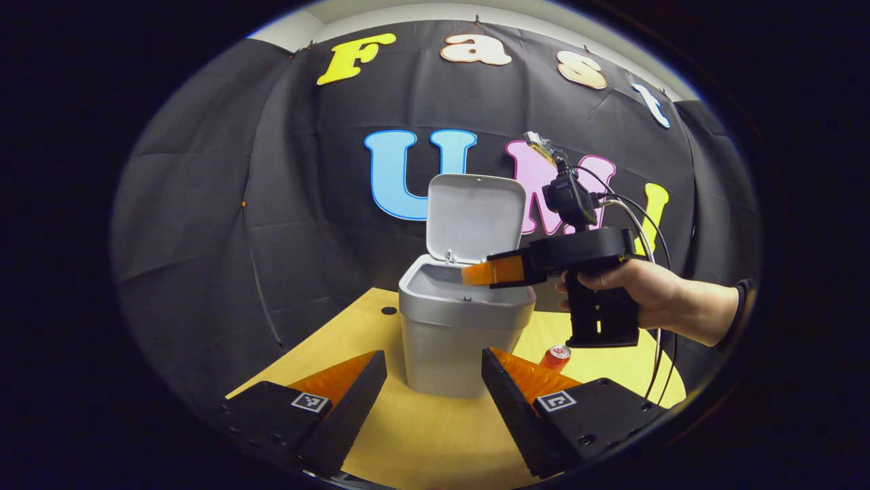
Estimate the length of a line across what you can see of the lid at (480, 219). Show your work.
True span: about 19.2 cm
Endpoints: (428, 216), (522, 223)
Span in the image = sqrt((522 - 428)^2 + (223 - 216)^2) = 94 px
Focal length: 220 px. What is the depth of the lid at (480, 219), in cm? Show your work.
Depth = focal length * true span / span in the image = 220 * 19.2 / 94 = 44.9 cm
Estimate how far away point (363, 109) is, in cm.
50.6
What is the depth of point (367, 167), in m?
0.586
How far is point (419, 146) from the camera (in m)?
0.545
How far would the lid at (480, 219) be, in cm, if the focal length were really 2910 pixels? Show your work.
Depth = focal length * true span / span in the image = 2910 * 19.2 / 94 = 594.4 cm
